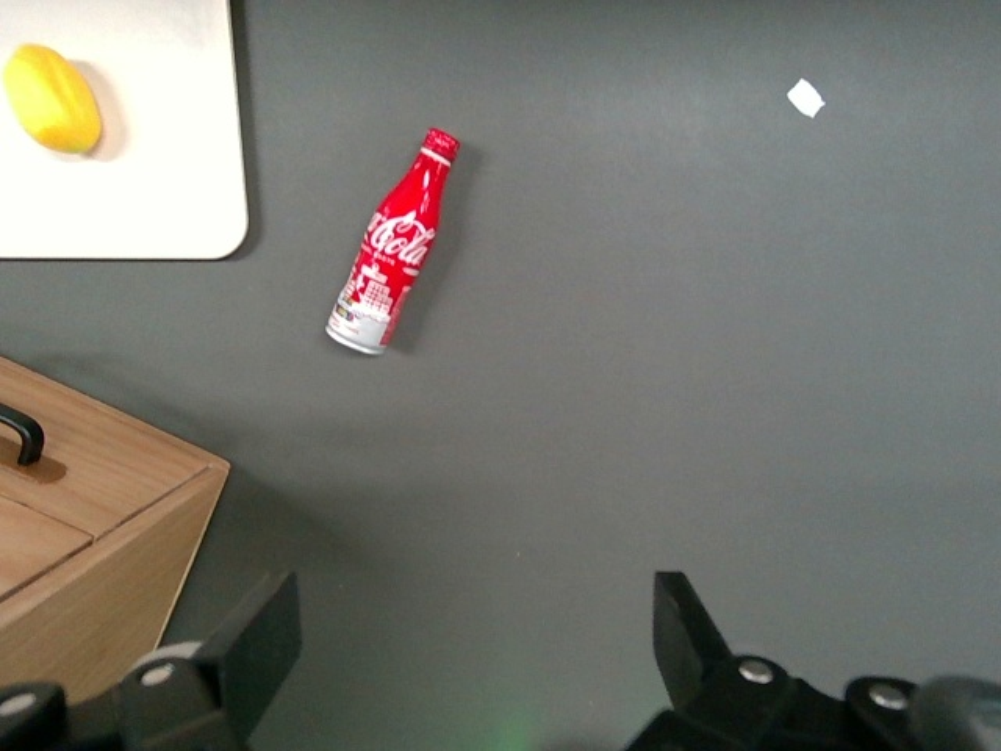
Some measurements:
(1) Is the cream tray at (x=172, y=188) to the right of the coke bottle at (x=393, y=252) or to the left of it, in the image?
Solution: Left
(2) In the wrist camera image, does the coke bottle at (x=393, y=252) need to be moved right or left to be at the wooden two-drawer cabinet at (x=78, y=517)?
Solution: Left
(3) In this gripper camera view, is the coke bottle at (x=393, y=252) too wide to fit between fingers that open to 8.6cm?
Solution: No
